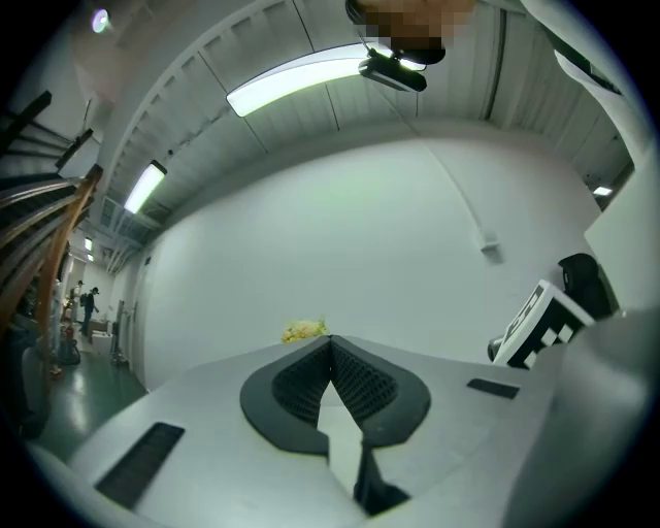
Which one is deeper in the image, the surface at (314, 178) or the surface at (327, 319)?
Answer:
The surface at (314, 178).
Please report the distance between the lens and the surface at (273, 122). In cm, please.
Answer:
105.2 cm.
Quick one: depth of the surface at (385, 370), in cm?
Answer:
6.1 cm.
